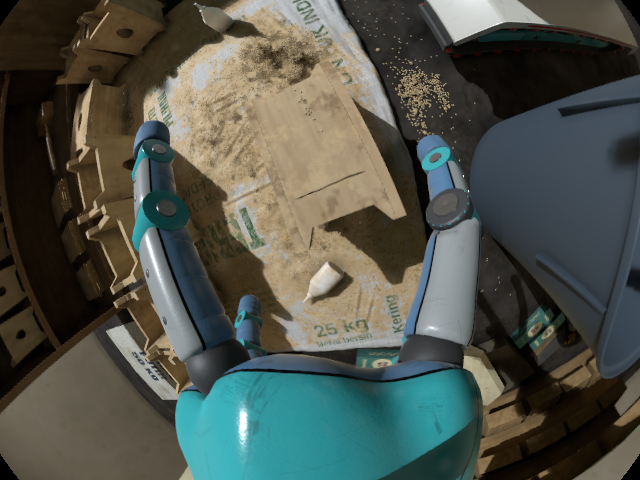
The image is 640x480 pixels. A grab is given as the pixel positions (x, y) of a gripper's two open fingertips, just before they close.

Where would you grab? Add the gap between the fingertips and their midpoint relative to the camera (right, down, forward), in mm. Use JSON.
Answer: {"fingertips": [[306, 272], [332, 294]], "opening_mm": 53, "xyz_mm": [0, 67, 356]}

